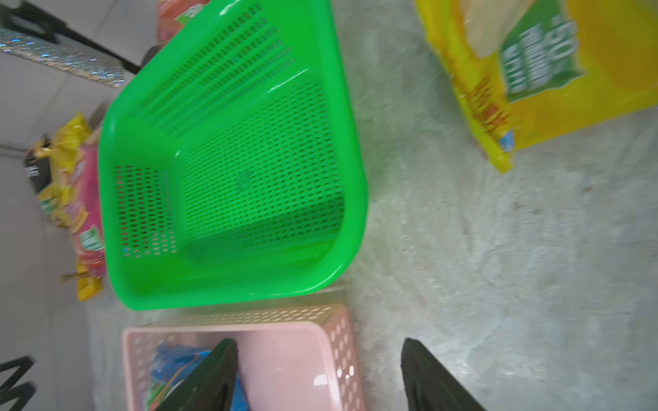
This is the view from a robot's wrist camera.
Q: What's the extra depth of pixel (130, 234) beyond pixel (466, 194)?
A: roughly 0.133 metres
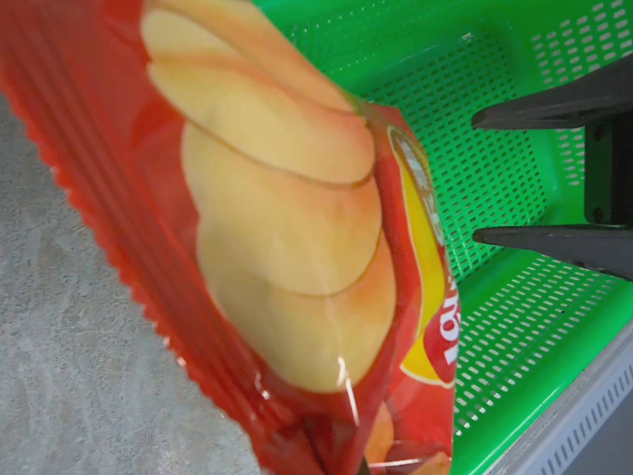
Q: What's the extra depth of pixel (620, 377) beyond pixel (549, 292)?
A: roughly 0.122 metres
